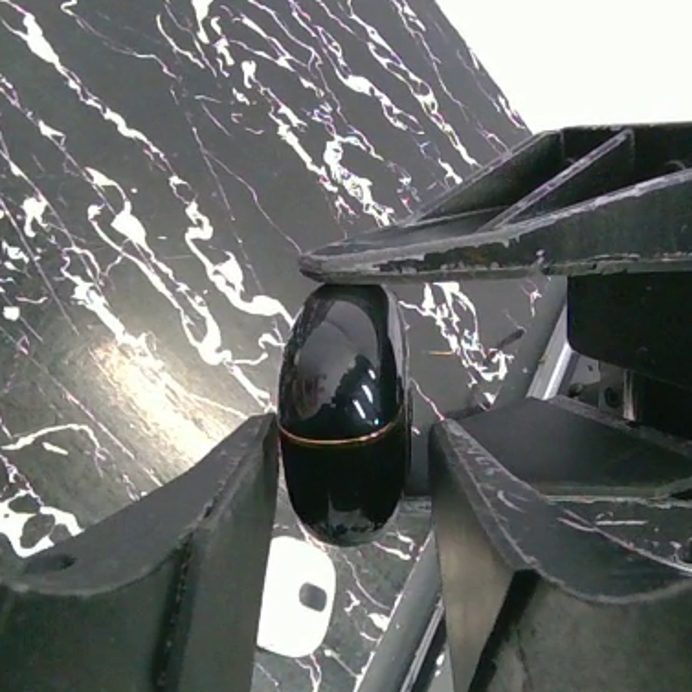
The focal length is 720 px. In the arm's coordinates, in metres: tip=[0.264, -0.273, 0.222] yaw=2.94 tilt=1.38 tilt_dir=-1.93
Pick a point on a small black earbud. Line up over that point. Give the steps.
Small black earbud: pixel (344, 401)
Going straight down, the gripper lands at: (351, 435)
Offset right in the image ~ -0.020 m
Offset up in the image ~ -0.004 m
Image right, in the arm's axes = (cos(yaw), sin(yaw)) = (cos(2.94), sin(2.94)) = (-0.980, 0.200)
Image up, in the arm's axes = (-sin(yaw), cos(yaw)) = (-0.200, -0.980)
Move = offset right * image right + offset up * image up = -0.020 * (-0.980, 0.200) + (-0.004) * (-0.200, -0.980) = (0.020, 0.000) m
New position = tip + move = (0.264, -0.273) + (0.020, 0.000) = (0.284, -0.273) m
Distance to move = sqrt(0.020**2 + 0.000**2) = 0.02000 m
Lined up before the move (within 0.02 m)? 0.02000 >= 0.02, so no
